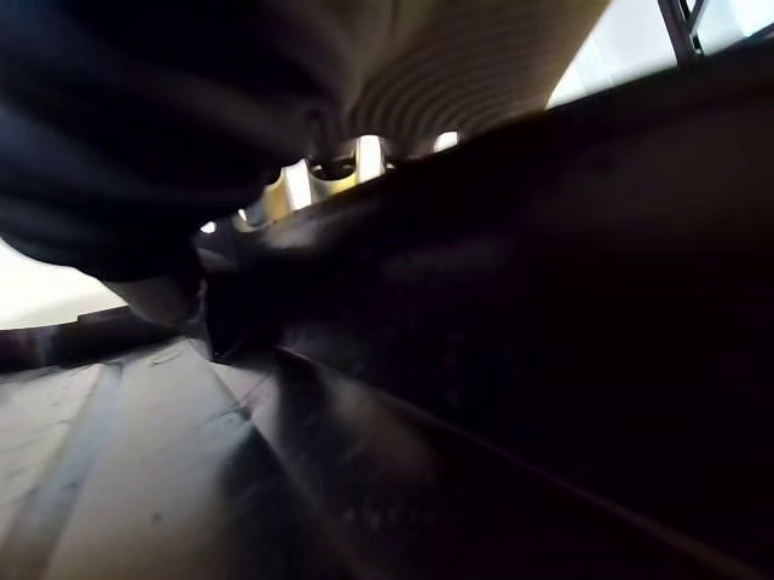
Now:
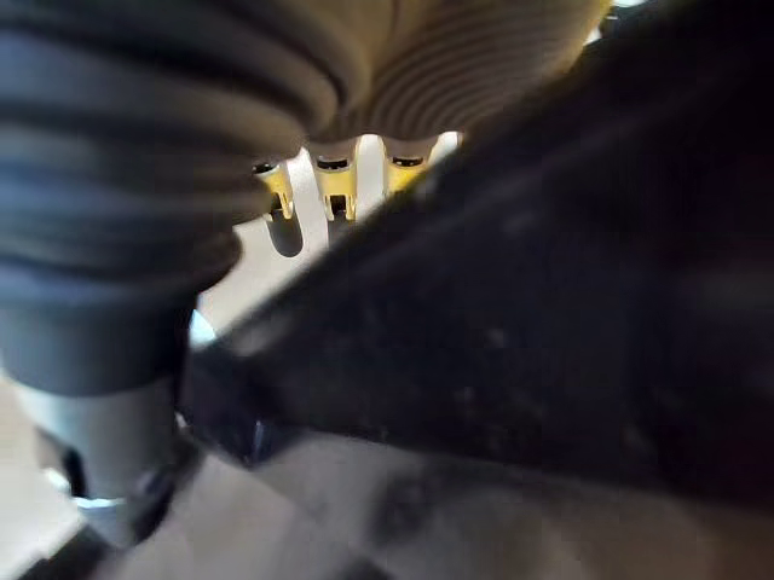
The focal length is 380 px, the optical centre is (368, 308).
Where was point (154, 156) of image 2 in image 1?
on the gripper
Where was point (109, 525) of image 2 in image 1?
moved
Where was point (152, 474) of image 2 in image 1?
on the gripper
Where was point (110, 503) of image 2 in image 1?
moved
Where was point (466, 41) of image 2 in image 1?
on the gripper
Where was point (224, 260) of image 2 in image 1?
on the gripper
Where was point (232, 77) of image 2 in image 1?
on the gripper
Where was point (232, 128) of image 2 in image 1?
on the gripper
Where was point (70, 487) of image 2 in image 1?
on the gripper
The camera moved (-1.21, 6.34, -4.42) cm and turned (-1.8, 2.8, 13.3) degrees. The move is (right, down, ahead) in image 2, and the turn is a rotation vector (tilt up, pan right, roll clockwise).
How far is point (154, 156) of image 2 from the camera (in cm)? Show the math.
In image 1: it moves with the camera, so can't triangulate
Depth: about 4.4 cm
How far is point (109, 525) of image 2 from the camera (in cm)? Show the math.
In image 1: it moved, so can't triangulate
Depth: about 7.1 cm
